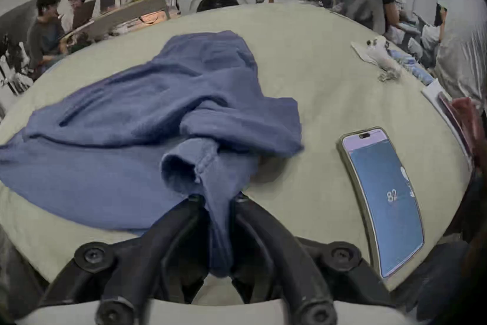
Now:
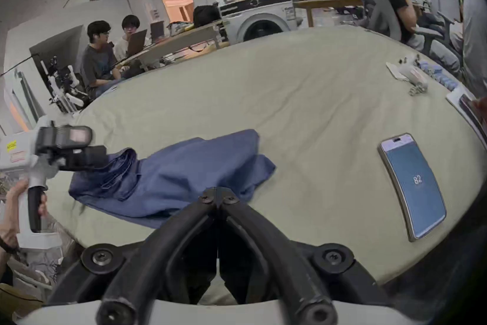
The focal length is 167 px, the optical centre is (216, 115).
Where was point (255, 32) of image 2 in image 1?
[211, 6]
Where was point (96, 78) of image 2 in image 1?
[42, 54]
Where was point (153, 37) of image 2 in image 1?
[102, 8]
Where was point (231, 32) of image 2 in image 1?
[184, 3]
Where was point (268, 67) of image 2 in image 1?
hidden
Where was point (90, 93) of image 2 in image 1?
[37, 71]
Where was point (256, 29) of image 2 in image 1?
[212, 3]
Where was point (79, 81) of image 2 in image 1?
[29, 58]
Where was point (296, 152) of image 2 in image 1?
hidden
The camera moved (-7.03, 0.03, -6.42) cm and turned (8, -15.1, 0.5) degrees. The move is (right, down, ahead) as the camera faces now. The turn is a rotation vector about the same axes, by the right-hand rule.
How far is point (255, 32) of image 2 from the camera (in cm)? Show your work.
In image 1: (211, 6)
Lens distortion: too large to triangulate
Estimated depth ~ 125.7 cm
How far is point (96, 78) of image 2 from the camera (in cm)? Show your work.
In image 1: (42, 54)
Lens distortion: too large to triangulate
Estimated depth ~ 147.4 cm
